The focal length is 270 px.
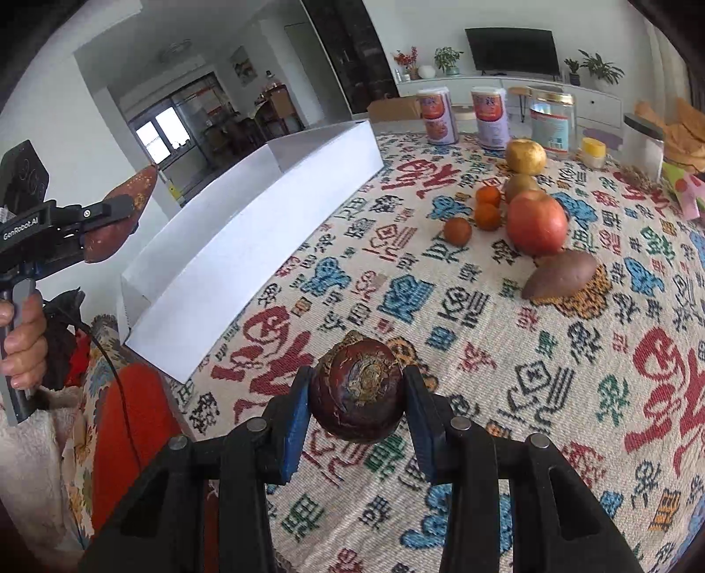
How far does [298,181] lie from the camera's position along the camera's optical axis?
0.331 metres

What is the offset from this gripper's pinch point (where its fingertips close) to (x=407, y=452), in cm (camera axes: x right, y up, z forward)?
(3.5, -6.7, 3.7)

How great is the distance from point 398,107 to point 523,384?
2920mm

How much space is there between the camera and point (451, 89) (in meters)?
1.974

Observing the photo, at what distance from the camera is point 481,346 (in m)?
0.197

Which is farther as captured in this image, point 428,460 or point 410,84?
point 410,84

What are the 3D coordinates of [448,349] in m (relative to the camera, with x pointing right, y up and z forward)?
(0.073, -0.037, 0.205)

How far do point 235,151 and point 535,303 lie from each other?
17.111ft

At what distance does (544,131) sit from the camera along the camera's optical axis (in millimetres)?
301

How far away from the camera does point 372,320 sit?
0.251 metres

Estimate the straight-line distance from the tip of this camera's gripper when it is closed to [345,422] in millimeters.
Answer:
35

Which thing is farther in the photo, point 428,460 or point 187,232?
point 187,232

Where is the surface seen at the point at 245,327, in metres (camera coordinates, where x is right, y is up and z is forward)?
(-0.133, -0.028, 0.306)

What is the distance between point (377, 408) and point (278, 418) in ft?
0.125

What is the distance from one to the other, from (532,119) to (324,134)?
38.7cm

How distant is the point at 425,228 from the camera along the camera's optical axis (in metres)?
0.309

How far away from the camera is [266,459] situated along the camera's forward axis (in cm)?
6.3

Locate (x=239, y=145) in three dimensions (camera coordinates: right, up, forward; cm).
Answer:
(-200.3, 269.6, 375.8)

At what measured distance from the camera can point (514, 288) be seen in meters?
0.217

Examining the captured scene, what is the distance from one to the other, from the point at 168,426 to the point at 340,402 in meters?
0.288

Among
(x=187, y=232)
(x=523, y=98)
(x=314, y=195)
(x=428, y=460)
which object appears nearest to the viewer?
(x=428, y=460)

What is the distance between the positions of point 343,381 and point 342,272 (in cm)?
21.6

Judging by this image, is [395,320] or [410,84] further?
[410,84]

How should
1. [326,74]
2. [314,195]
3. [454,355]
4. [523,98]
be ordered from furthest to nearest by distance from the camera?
1. [326,74]
2. [523,98]
3. [314,195]
4. [454,355]

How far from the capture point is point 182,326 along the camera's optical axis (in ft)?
0.868

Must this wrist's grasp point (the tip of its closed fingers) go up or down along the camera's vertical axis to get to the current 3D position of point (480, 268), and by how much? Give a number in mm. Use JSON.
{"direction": "up", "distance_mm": 70}

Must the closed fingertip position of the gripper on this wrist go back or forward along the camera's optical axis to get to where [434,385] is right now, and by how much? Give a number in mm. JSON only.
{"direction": "forward", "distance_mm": 63}
